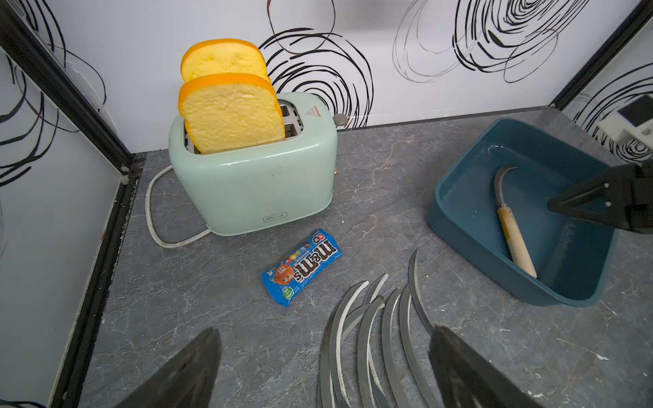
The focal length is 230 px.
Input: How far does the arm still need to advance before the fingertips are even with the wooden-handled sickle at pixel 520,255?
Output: 0.240 metres
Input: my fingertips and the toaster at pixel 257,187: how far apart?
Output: 0.244 metres
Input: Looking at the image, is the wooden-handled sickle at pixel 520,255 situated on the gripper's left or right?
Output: right
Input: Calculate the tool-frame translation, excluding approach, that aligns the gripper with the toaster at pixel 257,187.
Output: left: 0.091 metres; down: 0.031 metres
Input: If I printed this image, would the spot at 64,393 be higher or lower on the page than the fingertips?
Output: lower
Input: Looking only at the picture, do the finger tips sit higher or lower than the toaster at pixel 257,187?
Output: lower
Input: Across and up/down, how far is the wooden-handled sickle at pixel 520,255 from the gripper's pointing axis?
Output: right: 0.325 metres; down: 0.152 metres
